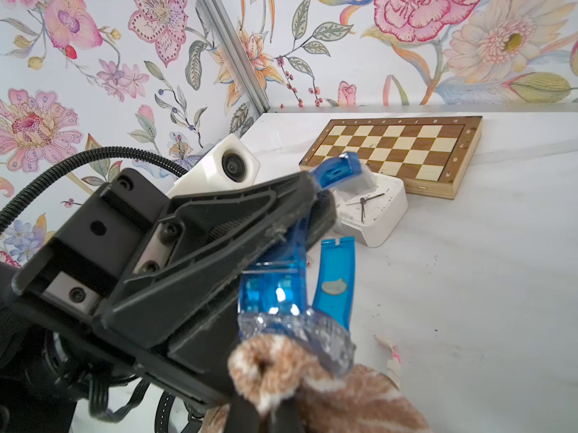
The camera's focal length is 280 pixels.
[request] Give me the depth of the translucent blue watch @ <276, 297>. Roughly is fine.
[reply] 3 in
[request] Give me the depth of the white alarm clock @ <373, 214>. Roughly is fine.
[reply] 15 in
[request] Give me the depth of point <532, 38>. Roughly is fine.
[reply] 16 in
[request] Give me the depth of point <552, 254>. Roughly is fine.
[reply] 12 in
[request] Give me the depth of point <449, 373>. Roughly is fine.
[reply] 11 in
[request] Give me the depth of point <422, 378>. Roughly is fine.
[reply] 11 in
